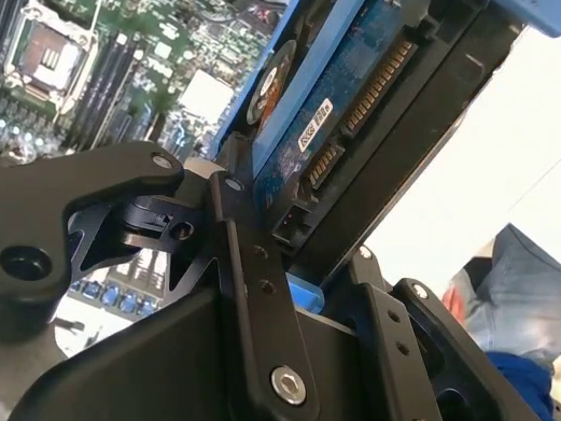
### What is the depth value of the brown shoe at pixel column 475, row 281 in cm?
No brown shoe in view, so I can't say.

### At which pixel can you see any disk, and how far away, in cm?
column 372, row 129, 10.0 cm

